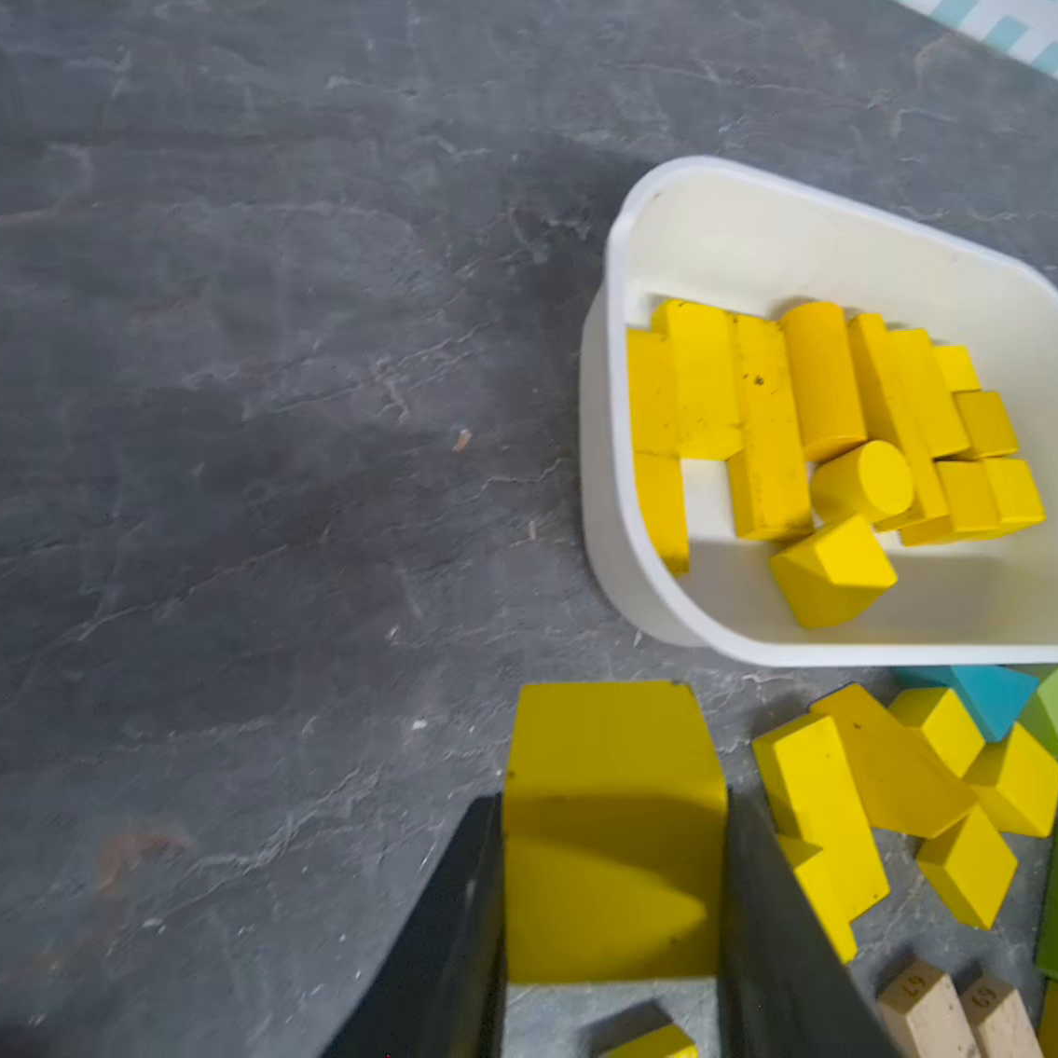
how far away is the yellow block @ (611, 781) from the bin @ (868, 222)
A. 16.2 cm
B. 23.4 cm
B.
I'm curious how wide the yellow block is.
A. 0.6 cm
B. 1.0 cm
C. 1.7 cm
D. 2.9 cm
D.
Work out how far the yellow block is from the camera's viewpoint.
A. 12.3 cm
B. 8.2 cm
B.
